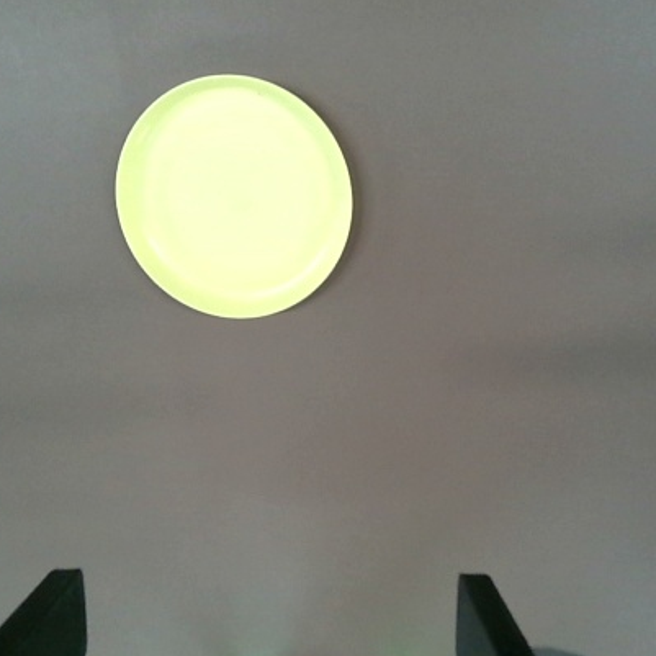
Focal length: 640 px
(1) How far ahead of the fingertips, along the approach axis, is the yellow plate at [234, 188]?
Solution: 35.7 cm.
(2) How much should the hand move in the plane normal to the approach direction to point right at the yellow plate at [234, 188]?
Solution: Left: 5.3 cm, up: 15.4 cm.
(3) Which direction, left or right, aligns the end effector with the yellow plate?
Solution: Left.
